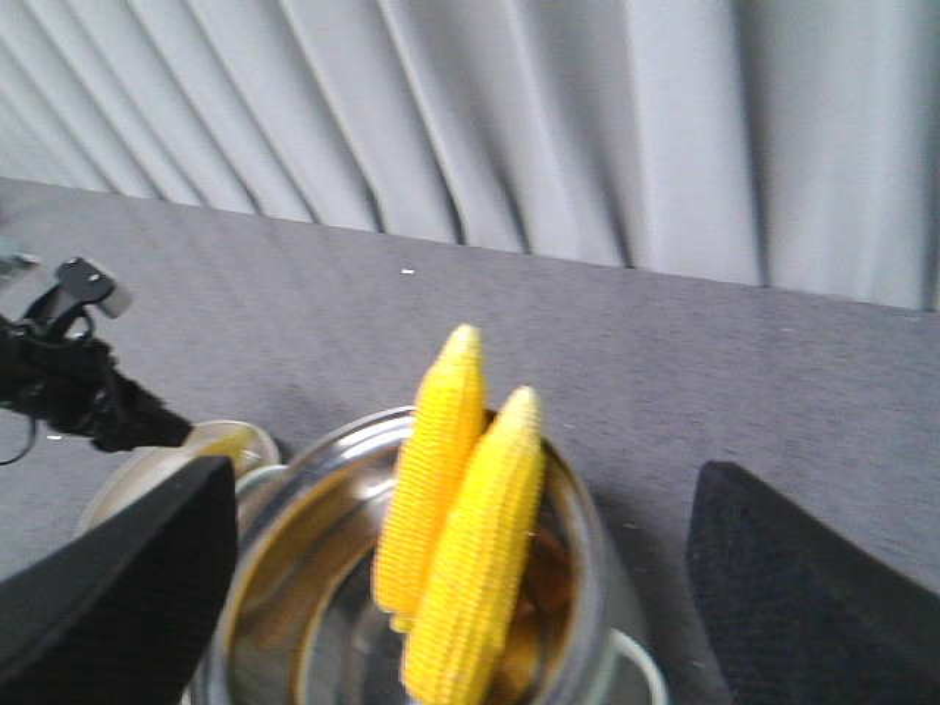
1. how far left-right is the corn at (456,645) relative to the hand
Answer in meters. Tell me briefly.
0.006 m to the left or so.
